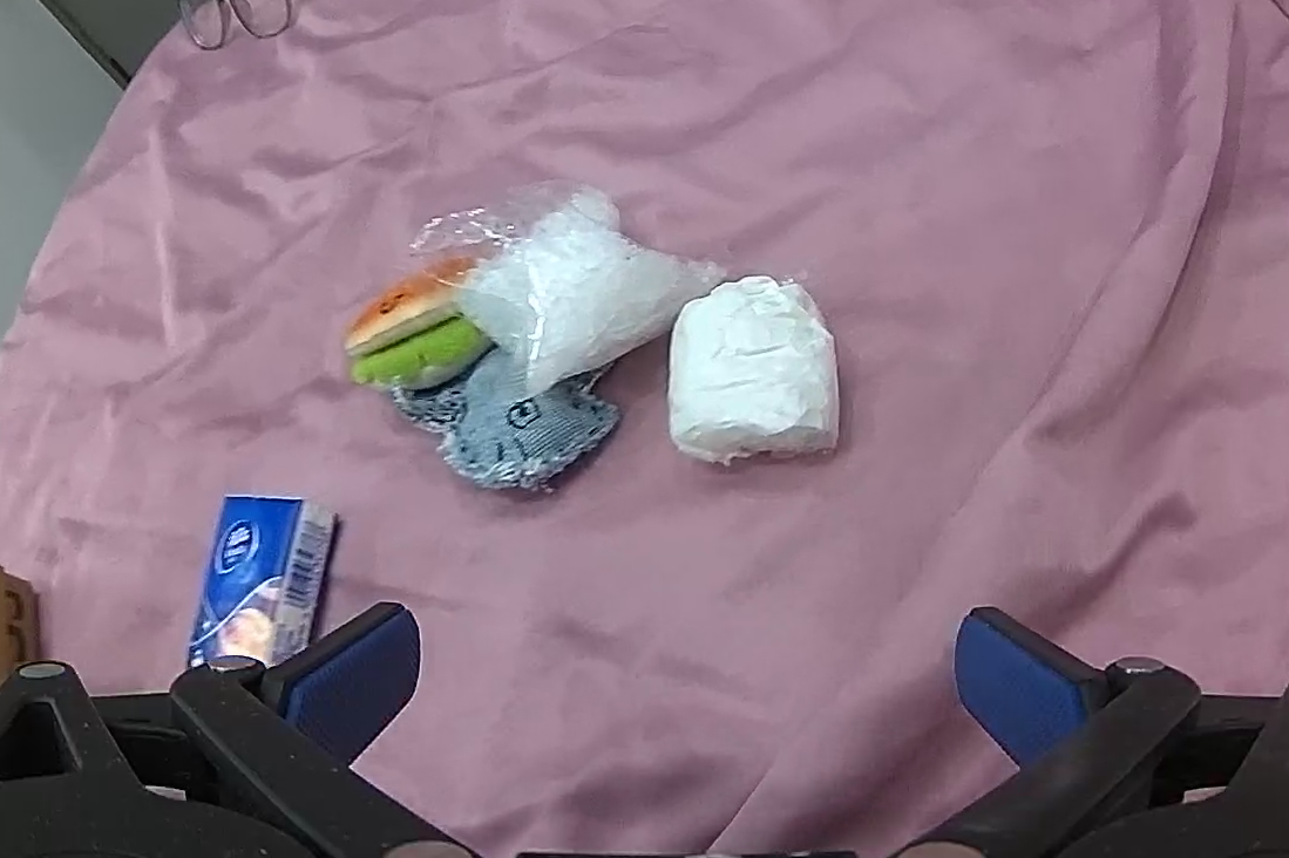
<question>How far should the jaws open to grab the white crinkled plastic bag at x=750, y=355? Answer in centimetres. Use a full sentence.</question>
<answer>The real-world width of the white crinkled plastic bag at x=750, y=355 is close to 4.3 cm.</answer>
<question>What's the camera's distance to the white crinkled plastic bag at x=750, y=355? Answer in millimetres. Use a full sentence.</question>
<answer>The z-distance from the camera to the white crinkled plastic bag at x=750, y=355 is 218 mm.</answer>
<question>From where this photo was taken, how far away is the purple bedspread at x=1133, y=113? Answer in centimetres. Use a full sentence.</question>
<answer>The z-distance from the camera to the purple bedspread at x=1133, y=113 is 25.1 cm.</answer>
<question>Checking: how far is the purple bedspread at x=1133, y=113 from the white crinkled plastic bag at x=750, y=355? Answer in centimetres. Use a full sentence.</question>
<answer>As the crow flies, the purple bedspread at x=1133, y=113 to the white crinkled plastic bag at x=750, y=355 is 15.9 cm.</answer>
